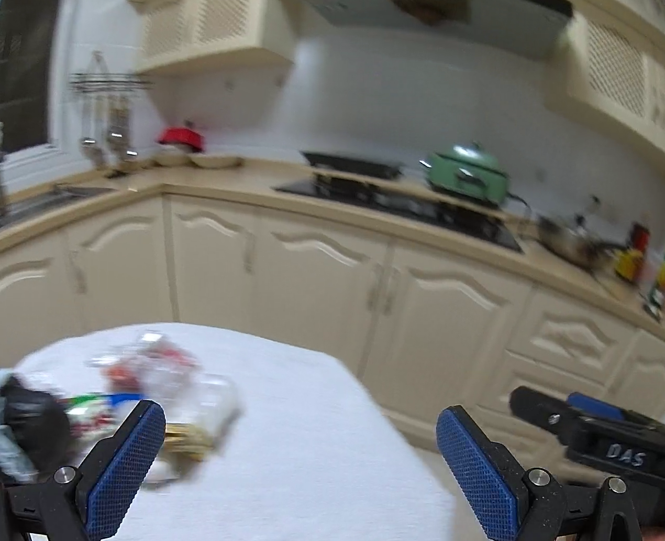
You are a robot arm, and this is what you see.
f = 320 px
The green pot seen at [466, 177] appears at a camera distance of 86.2 cm.
Judging by eye, the white-clothed table seen at [298, 471] is 26.7 cm from the camera.
Of point [83, 358] and point [506, 471], the one sitting further away is point [83, 358].
The distance separating point [464, 423] and the green pot seen at [466, 177] is roughly 89.3 cm.
Seen from the camera, point [464, 423] lies at a depth of 9.5 cm.
From where the picture was taken, point [55, 267] is about 71.1 cm away.
Of point [268, 506] and point [556, 287], the camera is farther from point [556, 287].
Seen from the camera, point [172, 246] lies at a depth of 118.9 cm.
